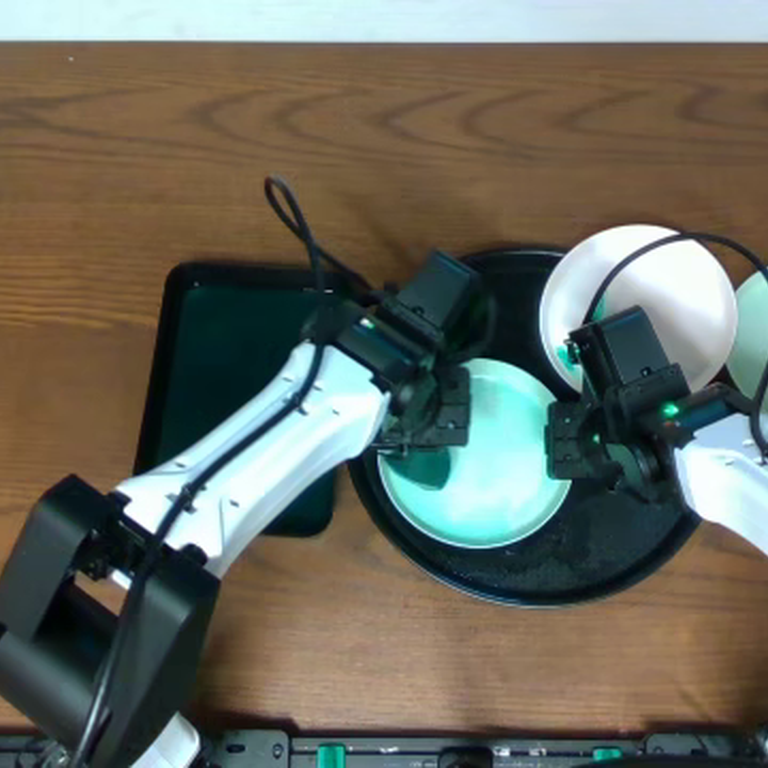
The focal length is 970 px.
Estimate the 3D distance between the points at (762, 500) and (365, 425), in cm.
23.0
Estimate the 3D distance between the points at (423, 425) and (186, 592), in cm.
33.7
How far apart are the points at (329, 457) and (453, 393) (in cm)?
22.9
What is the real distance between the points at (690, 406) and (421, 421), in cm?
19.4
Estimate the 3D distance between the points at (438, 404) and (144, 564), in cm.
33.5
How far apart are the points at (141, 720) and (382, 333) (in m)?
0.27
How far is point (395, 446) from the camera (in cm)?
77.5
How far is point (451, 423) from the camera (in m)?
0.76
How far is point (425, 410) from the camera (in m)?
0.72
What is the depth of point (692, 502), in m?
0.63
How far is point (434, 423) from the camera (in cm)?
76.1
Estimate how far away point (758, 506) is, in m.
0.56
